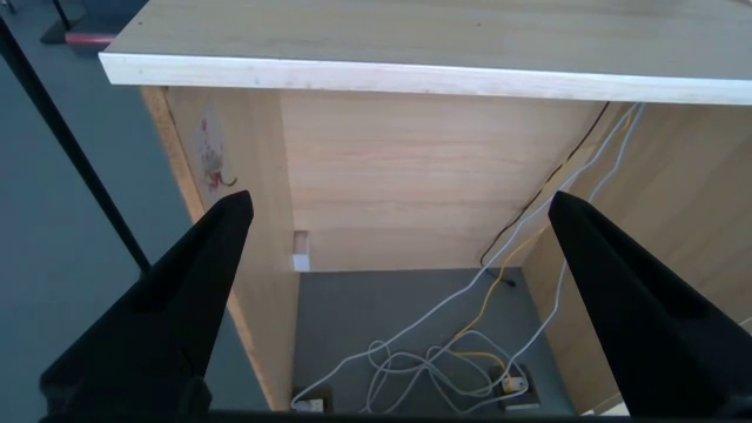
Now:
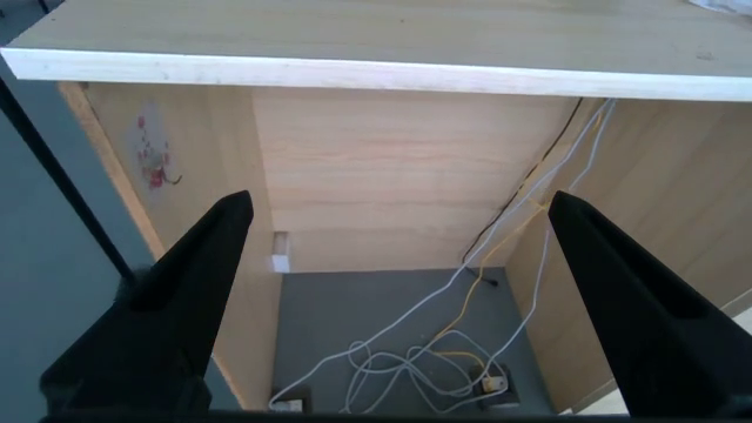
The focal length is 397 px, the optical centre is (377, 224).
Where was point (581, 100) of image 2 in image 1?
[608, 103]
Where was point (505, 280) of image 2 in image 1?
[523, 280]
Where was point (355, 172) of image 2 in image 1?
[379, 172]
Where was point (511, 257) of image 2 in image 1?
[529, 258]
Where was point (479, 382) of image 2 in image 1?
[500, 383]
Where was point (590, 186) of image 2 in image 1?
[614, 189]
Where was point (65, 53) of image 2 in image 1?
[165, 59]
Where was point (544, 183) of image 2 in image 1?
[568, 185]
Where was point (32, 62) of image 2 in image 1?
[129, 67]
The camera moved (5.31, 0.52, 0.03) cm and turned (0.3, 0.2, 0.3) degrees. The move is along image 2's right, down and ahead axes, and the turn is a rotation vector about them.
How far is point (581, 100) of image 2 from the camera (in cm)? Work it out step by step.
Match in image 1: (608, 103)
Lens distortion: small
With the camera's turn undone = (608, 103) rotated by (-0.3, -0.2, -0.3) degrees = (605, 104)
Disparity in x = 605 - 581 = 24 px
Pixels from centre = 605 - 377 = 228 px
Depth = (focal length × move right - pixels from centre × move ahead) / disparity = (397 × 5.31 - 228 × 0.03) / 24 = (2108.07 - 6.84) / 24 = 2101.23 / 24 = 87.6 cm
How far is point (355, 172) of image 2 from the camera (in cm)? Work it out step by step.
Match in image 1: (379, 172)
Lens distortion: small
With the camera's turn undone = (379, 172) rotated by (-0.3, -0.2, -0.3) degrees = (377, 174)
Disparity in x = 377 - 355 = 22 px
Pixels from centre = 377 - 377 = 0 px
Depth = (focal length × move right - pixels from centre × move ahead) / disparity = (397 × 5.31 - 0 × 0.03) / 22 = (2108.07 - 0) / 22 = 2108.07 / 22 = 95.8 cm
